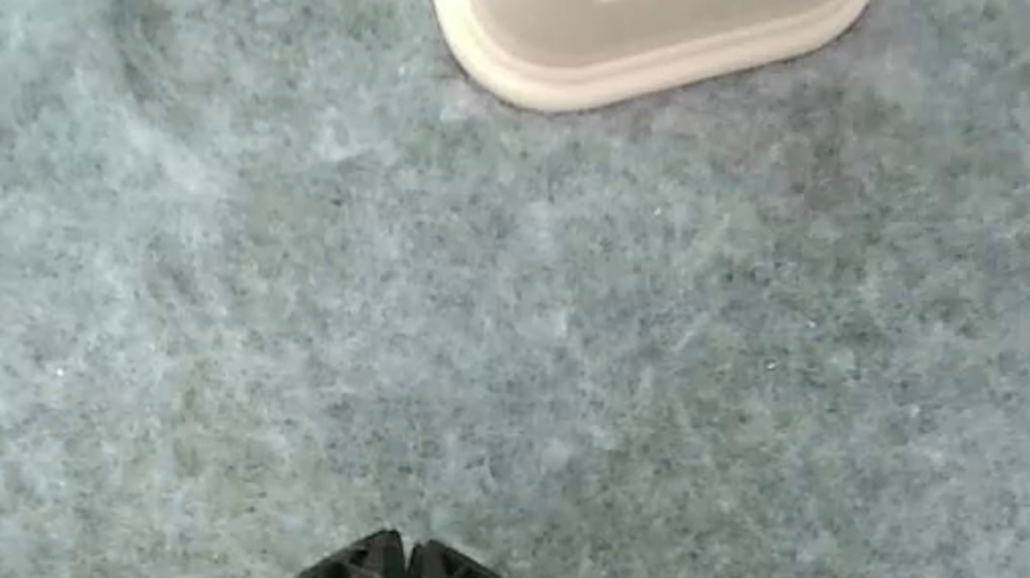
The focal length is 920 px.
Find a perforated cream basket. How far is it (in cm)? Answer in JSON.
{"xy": [646, 21], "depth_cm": 13.1}
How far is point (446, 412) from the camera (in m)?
0.14
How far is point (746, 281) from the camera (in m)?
0.14
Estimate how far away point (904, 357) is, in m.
0.14
